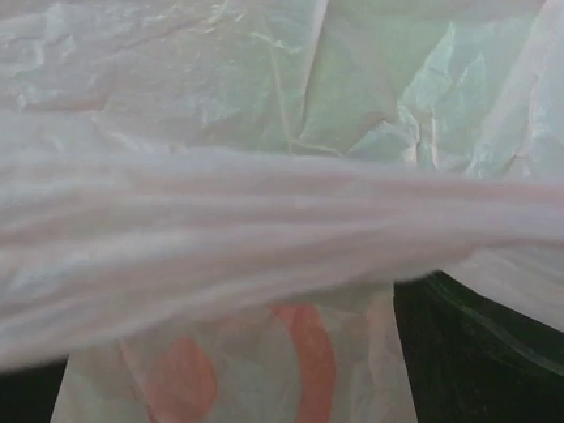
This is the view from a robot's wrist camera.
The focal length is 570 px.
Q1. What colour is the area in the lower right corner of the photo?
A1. Black or very dark grey

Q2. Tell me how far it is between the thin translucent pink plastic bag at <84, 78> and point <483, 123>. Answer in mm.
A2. 142 millimeters or so.

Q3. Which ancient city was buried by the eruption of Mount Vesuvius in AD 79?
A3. The Roman city of Pompeii was buried by that eruption.

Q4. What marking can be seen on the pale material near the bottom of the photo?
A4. There is a faded red rounded spot with a curved red band beside it.

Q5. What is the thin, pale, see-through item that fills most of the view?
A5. A plastic bag

